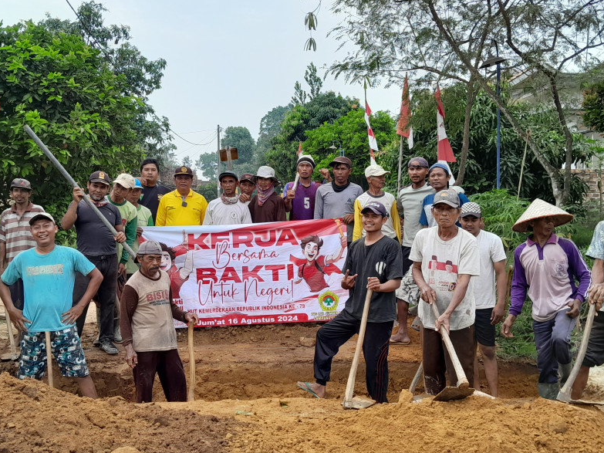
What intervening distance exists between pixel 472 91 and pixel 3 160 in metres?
7.13

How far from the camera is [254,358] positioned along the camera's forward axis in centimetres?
777

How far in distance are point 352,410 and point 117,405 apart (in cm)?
165

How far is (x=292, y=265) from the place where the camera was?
8.78 meters

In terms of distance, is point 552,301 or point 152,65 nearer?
point 552,301

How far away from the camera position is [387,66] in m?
9.96

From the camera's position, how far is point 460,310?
5406mm

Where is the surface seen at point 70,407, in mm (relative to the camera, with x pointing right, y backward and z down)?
(-1540, -4424, 1202)

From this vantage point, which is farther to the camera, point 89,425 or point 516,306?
point 516,306

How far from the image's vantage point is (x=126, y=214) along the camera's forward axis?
25.6 feet

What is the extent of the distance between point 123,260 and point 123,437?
4.24 m

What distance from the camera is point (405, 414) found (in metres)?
4.38

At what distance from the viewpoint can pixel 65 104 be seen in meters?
11.1

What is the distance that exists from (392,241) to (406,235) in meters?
1.81

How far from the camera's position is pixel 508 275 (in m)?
7.99

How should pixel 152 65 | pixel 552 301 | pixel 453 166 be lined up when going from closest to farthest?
pixel 552 301 → pixel 453 166 → pixel 152 65

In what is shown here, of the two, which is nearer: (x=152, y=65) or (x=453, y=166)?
(x=453, y=166)

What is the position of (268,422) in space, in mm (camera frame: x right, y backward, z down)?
(-230, -4531, 1324)

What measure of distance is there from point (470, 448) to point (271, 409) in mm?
1685

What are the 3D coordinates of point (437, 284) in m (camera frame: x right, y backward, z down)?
(1.09, -5.46, 0.47)

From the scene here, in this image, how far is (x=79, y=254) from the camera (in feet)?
18.8

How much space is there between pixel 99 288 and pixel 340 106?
25.9 m

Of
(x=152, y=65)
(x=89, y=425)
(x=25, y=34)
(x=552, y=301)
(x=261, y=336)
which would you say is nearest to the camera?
(x=89, y=425)
